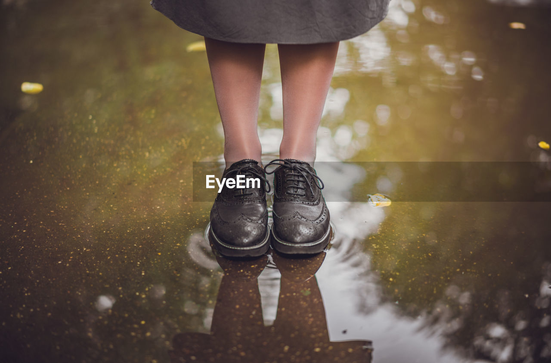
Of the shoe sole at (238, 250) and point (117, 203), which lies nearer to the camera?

the shoe sole at (238, 250)

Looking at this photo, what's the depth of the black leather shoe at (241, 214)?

98cm

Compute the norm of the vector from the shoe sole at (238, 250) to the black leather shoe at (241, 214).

6cm

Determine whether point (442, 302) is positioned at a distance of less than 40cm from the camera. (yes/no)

no

